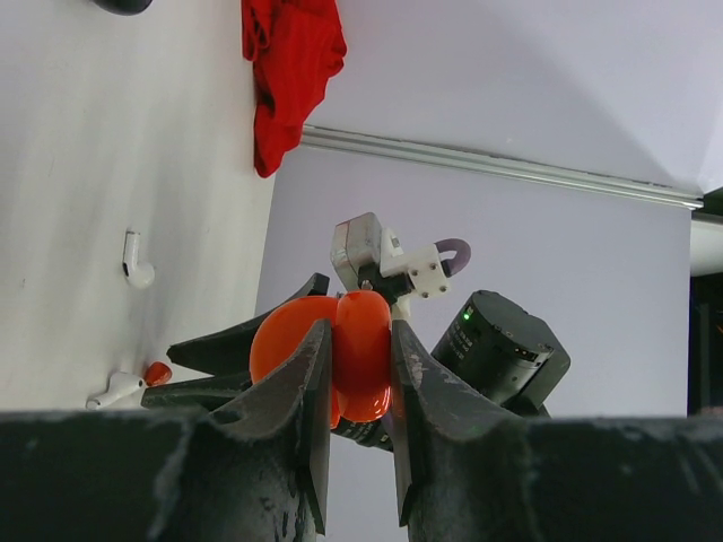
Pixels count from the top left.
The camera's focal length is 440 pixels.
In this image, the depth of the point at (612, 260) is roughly 0.939 m.
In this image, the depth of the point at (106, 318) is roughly 0.221 m.
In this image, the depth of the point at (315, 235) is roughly 0.864 m.
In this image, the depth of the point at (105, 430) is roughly 0.033 m.
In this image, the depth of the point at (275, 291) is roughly 0.838 m.
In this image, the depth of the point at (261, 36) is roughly 0.452 m.
